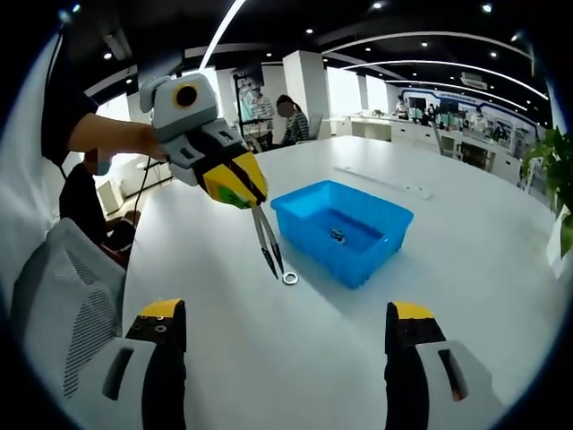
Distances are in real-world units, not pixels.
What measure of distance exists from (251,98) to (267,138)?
68.2 cm

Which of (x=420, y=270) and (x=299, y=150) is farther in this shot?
(x=299, y=150)

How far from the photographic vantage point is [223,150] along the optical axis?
0.162m

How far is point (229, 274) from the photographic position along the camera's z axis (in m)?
0.227

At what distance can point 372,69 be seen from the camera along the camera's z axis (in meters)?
4.264

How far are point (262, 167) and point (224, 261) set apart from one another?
0.445 meters

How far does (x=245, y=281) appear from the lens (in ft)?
0.705

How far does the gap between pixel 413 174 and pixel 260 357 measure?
0.566 metres

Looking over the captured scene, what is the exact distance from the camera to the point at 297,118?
2069 mm

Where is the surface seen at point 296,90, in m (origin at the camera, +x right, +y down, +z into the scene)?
(0.212, -3.027, 3.699)

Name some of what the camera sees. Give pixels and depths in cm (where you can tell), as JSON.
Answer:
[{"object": "washer", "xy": [288, 279], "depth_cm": 21.3}, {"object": "tweezers", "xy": [260, 233]}, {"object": "mesh office chair", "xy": [72, 287]}, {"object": "container", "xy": [376, 246], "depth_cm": 16.4}]

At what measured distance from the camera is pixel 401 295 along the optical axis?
0.165 meters

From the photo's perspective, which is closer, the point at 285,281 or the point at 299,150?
the point at 285,281

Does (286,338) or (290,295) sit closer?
(286,338)

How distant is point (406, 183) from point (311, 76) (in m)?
4.424

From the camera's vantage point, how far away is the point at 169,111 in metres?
0.140

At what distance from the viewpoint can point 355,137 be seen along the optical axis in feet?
3.473

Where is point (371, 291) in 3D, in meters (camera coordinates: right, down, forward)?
(0.090, 0.078, 0.179)
